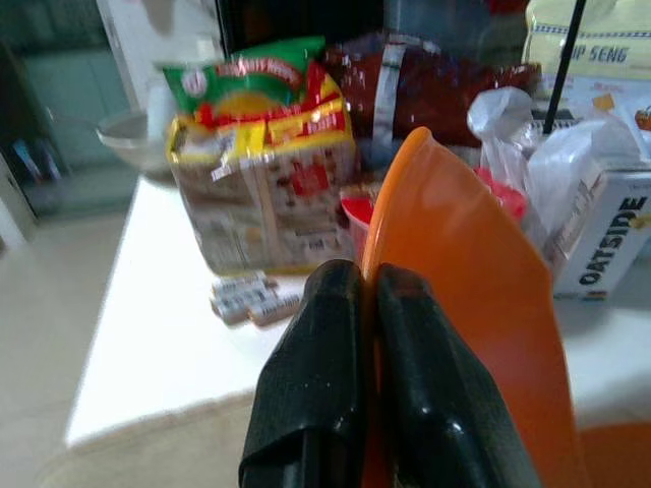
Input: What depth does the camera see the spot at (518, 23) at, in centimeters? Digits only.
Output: 36.7
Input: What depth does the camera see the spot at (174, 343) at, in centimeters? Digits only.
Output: 31.4
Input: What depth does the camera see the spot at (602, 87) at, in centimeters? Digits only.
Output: 31.3
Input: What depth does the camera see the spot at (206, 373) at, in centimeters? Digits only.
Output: 28.8
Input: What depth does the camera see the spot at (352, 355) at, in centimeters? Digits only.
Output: 6.4
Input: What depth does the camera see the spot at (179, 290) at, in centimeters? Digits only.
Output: 36.5
